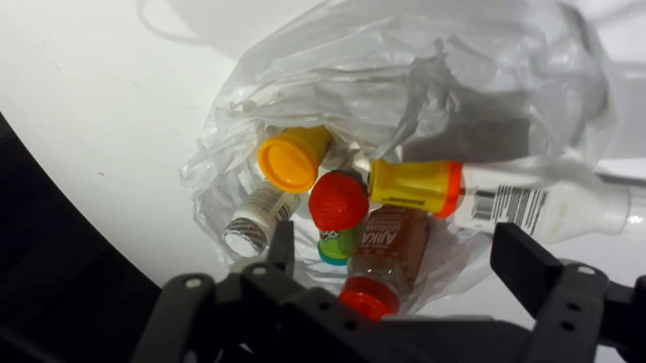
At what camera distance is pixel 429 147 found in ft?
0.73

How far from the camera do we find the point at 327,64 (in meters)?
0.24

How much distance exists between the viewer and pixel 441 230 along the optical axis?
31.3cm

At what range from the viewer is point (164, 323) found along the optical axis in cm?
9.1

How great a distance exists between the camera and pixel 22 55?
439mm

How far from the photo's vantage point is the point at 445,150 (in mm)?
225

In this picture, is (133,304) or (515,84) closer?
(515,84)

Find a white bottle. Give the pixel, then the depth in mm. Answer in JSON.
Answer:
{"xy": [263, 211], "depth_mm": 335}

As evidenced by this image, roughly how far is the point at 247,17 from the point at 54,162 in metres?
0.51

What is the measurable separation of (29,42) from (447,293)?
50.8 cm

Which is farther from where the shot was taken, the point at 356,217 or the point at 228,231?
the point at 228,231

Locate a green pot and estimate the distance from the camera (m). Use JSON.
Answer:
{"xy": [339, 245], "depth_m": 0.340}

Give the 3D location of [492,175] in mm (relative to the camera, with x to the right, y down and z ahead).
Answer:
(108, -5, 239)

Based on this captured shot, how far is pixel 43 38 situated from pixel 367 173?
0.39 metres

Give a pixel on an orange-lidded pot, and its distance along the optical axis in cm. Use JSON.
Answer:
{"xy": [295, 159], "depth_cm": 27.8}

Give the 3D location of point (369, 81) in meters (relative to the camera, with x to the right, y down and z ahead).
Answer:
(0.027, -0.062, 0.224)

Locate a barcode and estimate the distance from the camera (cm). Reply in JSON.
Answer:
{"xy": [535, 206], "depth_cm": 23.9}

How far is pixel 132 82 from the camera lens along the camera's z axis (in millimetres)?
386

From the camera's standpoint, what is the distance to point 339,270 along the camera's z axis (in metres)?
0.39

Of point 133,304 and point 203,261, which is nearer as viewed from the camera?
point 203,261

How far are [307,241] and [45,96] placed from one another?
39.0cm

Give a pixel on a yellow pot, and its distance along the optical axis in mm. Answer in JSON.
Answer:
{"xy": [414, 186], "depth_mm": 250}
